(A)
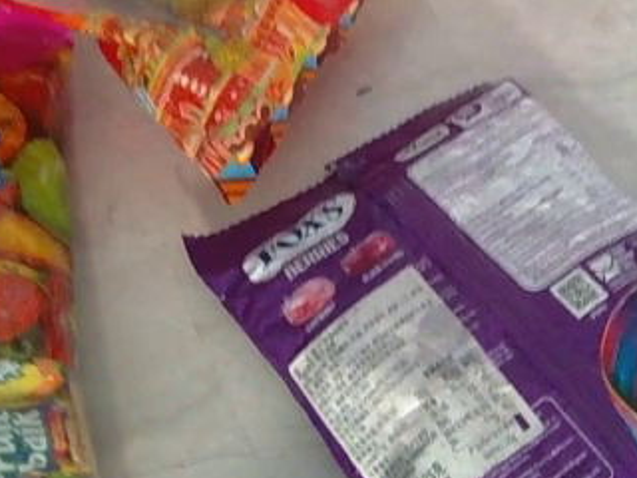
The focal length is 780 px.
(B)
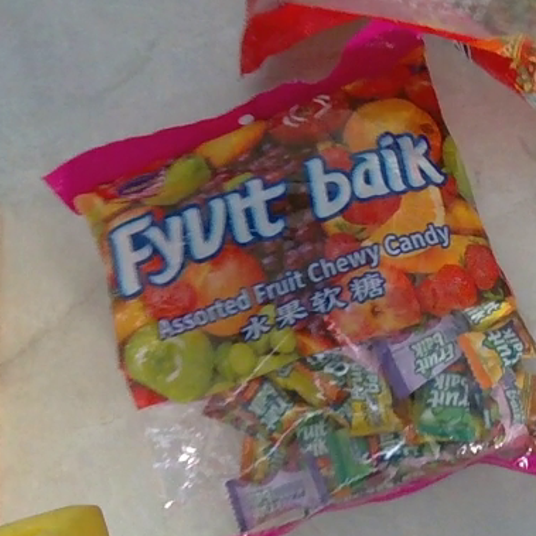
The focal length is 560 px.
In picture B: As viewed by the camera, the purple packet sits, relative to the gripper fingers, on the right.
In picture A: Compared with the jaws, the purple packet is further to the right in the image.
